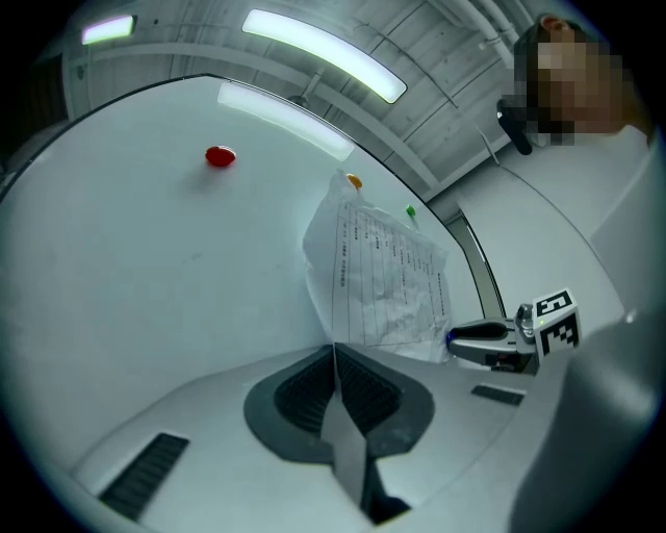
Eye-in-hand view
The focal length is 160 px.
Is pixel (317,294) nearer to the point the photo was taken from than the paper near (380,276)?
yes
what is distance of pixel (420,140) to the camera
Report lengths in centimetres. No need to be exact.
approximately 121 centimetres
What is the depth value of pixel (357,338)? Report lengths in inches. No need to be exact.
approximately 5 inches
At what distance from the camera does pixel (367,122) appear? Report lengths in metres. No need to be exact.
approximately 1.03 metres
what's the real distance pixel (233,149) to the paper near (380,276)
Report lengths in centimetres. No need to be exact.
approximately 23 centimetres
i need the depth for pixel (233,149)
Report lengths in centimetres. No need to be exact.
approximately 14 centimetres
